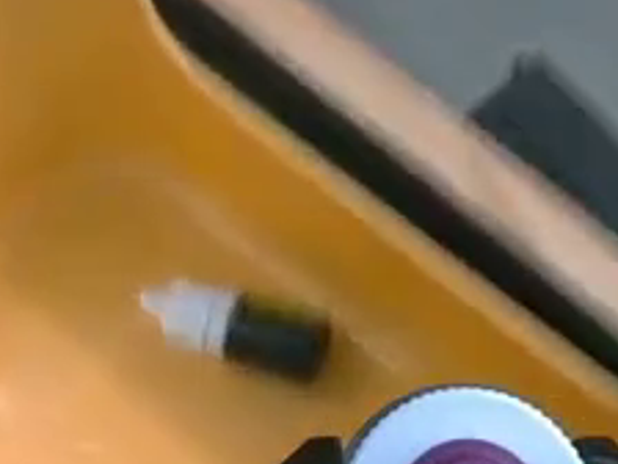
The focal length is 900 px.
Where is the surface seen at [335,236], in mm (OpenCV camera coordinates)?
(7, 1, 208)

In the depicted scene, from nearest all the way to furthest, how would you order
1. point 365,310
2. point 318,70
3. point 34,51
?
point 34,51
point 365,310
point 318,70

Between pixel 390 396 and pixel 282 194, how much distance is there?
0.059 metres

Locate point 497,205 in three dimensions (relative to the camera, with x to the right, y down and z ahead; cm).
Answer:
(5.2, -0.7, 24.4)

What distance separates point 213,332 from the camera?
0.227m

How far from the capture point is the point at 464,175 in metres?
0.247

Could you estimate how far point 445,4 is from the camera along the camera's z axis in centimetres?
126.6

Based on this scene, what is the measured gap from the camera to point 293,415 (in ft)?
0.746

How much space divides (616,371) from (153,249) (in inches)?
5.01

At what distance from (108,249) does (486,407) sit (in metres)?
0.170

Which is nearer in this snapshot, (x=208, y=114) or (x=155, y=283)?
(x=208, y=114)

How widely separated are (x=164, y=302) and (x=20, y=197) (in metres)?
0.046

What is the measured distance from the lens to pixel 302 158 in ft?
0.647

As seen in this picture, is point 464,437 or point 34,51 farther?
point 34,51

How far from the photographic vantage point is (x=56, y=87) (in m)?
0.218

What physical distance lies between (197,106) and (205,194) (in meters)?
0.036

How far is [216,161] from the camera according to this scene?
0.223m

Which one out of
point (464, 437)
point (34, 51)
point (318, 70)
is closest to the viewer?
point (464, 437)

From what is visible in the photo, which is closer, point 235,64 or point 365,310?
point 365,310

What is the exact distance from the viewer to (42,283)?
0.791 ft

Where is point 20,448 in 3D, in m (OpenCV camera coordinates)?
(-0.073, 0.055, 0.228)

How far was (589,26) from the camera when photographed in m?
1.247

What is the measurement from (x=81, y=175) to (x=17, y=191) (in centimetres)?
1.7
